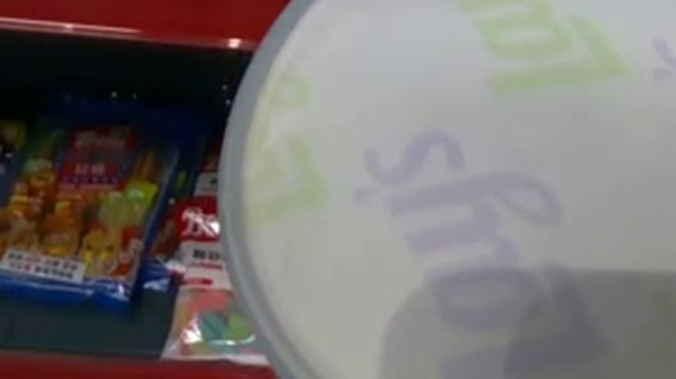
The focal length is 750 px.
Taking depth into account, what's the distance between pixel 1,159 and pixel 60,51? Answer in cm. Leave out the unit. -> 12.5
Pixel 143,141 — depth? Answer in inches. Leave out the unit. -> 32.5
